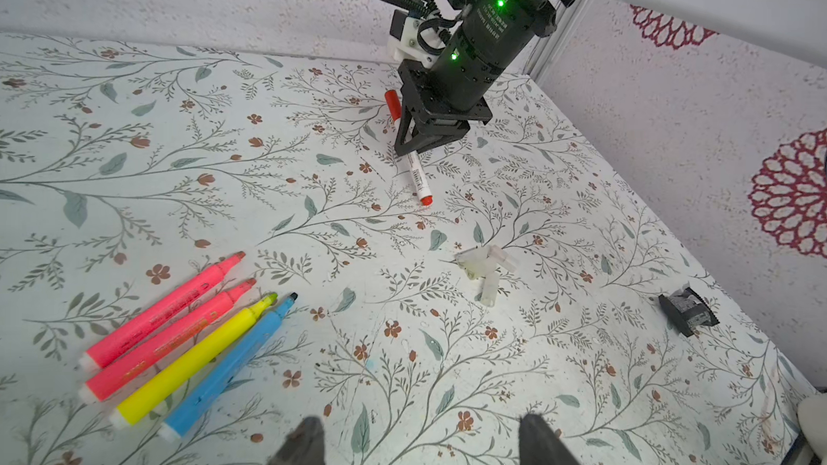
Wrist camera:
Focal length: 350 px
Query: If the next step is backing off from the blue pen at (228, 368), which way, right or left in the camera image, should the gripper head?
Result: Right
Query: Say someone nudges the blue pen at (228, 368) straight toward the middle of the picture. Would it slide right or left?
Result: Right
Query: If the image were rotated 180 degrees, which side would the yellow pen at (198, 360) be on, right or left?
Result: Right
